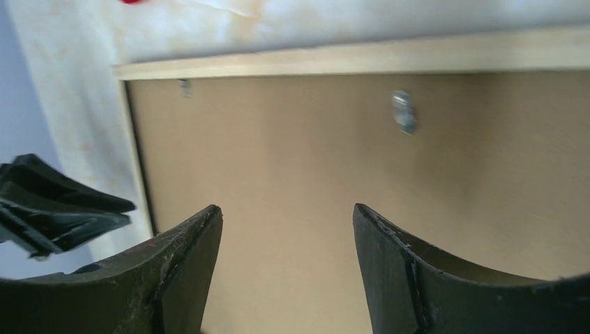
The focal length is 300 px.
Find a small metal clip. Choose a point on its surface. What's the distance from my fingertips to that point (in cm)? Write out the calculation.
Where the fingertips would meet: at (287, 210), depth: about 14.9 cm
Small metal clip: at (402, 99), depth: about 16.5 cm
Ahead = object depth - fingertip depth = 16.5 - 14.9 = 1.6 cm
Right of the fingertips: about 6.3 cm
Down from the fingertips: about -5.9 cm
Distance = sqrt(ahead^2 + right^2 + down^2) = sqrt(1.6^2 + 6.3^2 + (-5.9)^2) = 8.8 cm
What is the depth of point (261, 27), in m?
0.209
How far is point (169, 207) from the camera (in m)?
0.355
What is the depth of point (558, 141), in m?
0.129
